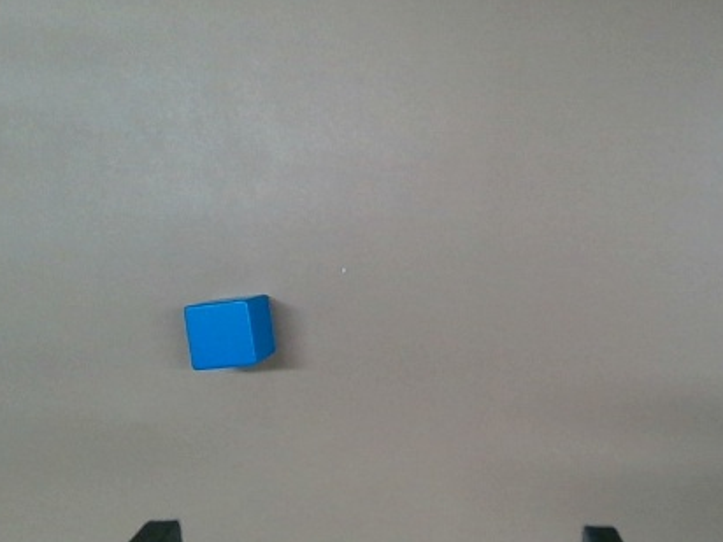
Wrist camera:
Prompt: What is the true 3D distance from the point at 525,334 to the point at 374,490?
Options: 0.301 metres | 0.178 metres
Response: 0.178 metres

Prompt: Find the distance between the point at 374,490 and the camera.
Options: 0.317 metres | 0.552 metres
Response: 0.552 metres

Prompt: How much is the distance from the point at 307,328 to the point at 14,369?
Options: 0.072 metres | 0.254 metres | 0.477 metres | 0.135 metres
Response: 0.254 metres

Prompt: Range to the point at 307,328?
Options: 0.554 metres | 1.054 metres
Response: 0.554 metres

